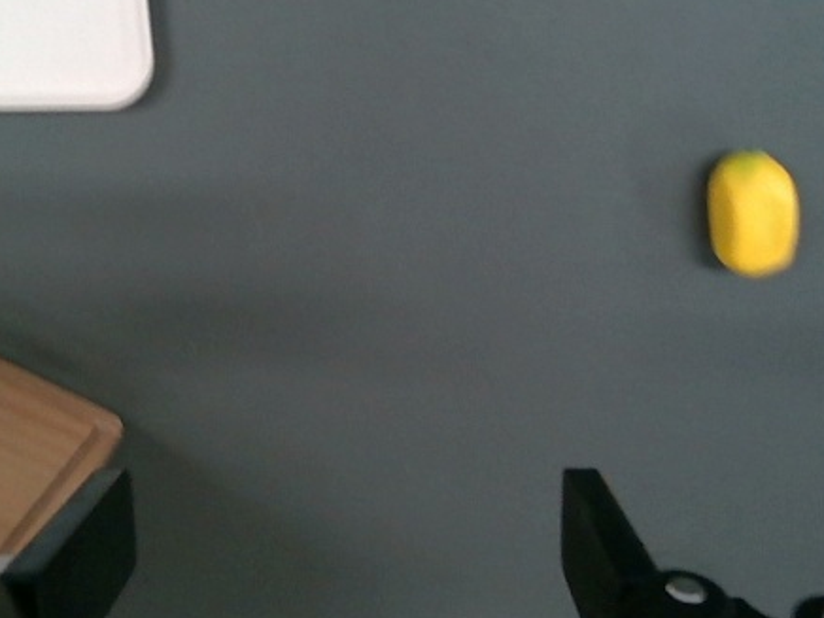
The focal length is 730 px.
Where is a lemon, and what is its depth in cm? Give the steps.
Position in the image: (751, 189)
Edge pixels: (753, 152), (753, 276)
Size in the image = 276 - 152 = 124 px
True size ≈ 8.1 cm
Depth = focal length · true size / size in the image = 730 · 8.1 / 124 = 47.7 cm
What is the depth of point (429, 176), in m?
0.496
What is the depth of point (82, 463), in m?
0.496
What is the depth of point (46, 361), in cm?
54.4
